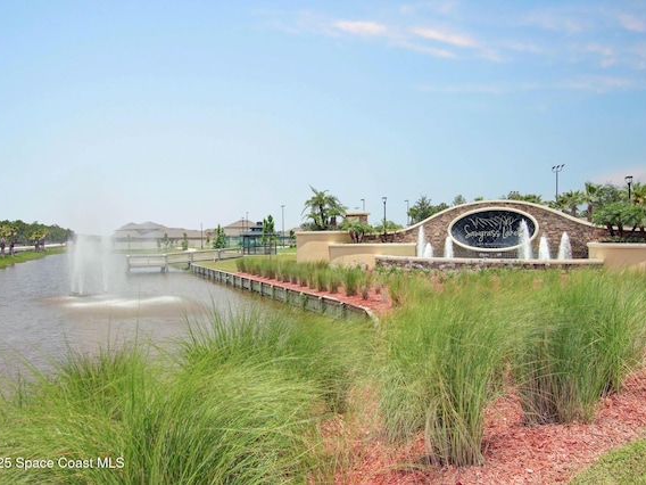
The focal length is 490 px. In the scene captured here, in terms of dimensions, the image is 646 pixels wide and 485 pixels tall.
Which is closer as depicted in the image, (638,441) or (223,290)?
(638,441)

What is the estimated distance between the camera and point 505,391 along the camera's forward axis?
13.1ft

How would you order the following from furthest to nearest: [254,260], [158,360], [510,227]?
1. [254,260]
2. [510,227]
3. [158,360]

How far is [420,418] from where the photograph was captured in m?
3.46

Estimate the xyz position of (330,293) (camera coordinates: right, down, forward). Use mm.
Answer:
(250, 1688, 16279)

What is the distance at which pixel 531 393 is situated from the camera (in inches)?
154

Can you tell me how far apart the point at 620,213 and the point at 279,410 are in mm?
20480

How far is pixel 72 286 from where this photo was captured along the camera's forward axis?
2580cm

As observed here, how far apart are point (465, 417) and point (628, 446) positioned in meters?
1.15

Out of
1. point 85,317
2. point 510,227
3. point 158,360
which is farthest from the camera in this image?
point 510,227

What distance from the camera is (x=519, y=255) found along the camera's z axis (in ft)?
71.7

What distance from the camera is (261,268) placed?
25636 mm

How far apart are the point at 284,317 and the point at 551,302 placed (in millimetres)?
2720

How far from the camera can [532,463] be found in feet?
10.8

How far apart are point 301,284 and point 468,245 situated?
849 cm

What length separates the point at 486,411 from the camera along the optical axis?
411 cm

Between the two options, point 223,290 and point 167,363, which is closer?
point 167,363

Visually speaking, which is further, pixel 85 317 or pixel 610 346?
pixel 85 317

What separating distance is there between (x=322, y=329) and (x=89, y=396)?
2238 mm

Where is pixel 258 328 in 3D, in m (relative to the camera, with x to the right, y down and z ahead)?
(-0.64, 0.85, 4.87)

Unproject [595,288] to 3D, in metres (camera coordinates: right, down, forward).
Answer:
(2.84, 0.48, 5.03)

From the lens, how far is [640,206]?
18959 mm

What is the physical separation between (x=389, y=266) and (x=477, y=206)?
6.53 metres
